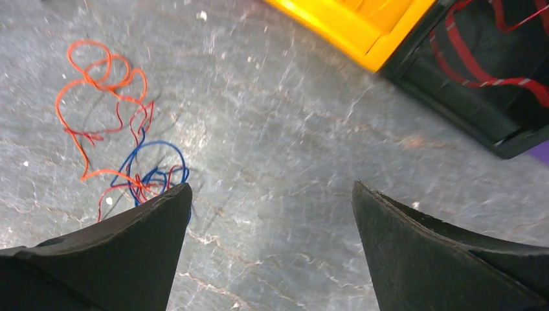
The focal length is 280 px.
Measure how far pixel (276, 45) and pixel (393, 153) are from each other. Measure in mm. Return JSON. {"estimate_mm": 148}
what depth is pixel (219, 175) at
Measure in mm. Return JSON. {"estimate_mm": 265}
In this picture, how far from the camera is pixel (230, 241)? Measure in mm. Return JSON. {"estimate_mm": 261}
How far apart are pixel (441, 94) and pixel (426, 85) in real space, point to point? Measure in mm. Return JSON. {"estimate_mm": 14}
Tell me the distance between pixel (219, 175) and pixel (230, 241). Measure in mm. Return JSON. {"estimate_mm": 63}
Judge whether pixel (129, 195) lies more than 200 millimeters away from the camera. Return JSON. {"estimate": true}
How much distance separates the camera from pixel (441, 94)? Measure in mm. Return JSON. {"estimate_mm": 213}
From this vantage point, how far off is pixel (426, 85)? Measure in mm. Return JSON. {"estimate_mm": 215}
